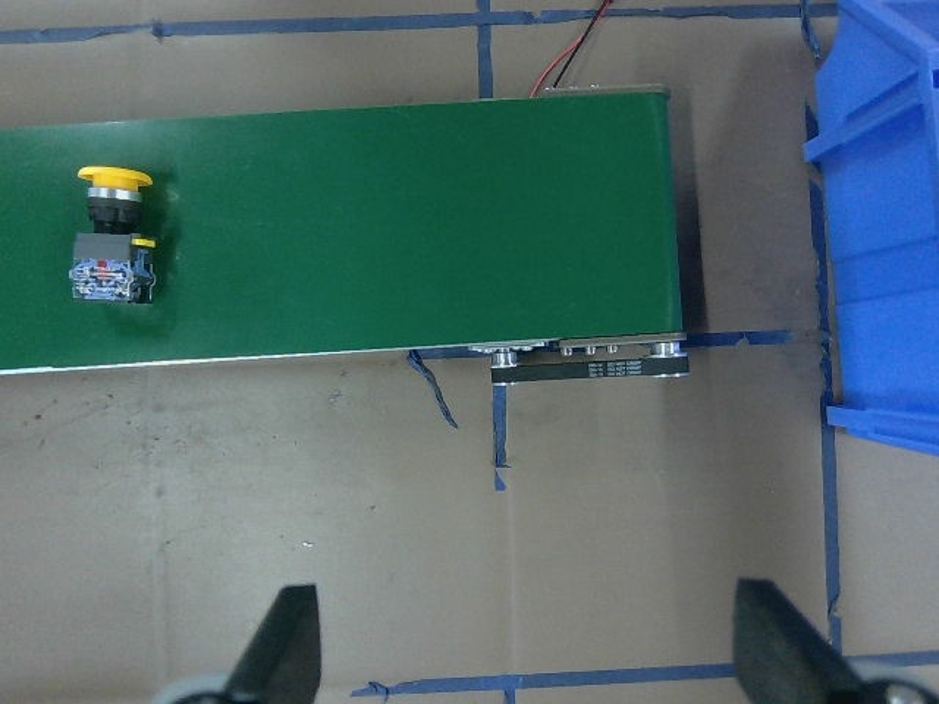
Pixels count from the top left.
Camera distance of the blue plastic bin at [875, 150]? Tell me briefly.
Around 42.3 cm.
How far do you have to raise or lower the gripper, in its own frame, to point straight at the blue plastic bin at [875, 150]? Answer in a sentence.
The gripper should go 15.3 cm up.
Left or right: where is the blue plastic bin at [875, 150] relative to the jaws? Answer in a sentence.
Pretty sure it's right.
